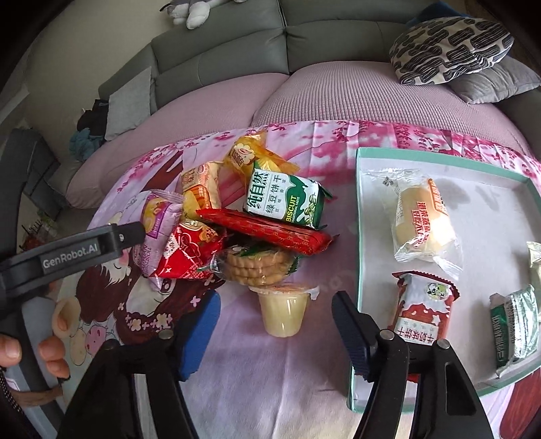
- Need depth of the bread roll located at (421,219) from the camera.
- 0.110 metres
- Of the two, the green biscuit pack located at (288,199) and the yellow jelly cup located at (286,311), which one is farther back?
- the green biscuit pack
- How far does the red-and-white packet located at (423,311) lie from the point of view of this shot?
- 0.104 metres
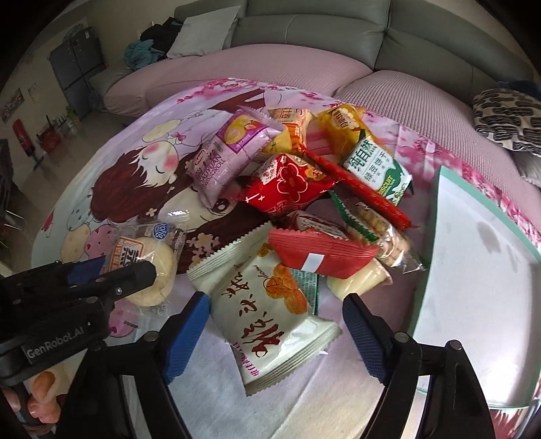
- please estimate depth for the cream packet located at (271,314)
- 0.101 metres
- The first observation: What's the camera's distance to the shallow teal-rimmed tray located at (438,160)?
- 0.170 metres
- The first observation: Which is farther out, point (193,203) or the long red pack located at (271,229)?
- point (193,203)
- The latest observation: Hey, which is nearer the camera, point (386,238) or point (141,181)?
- point (386,238)
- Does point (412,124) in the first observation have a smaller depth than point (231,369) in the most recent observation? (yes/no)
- no
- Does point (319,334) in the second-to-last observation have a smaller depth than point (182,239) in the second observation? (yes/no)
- yes
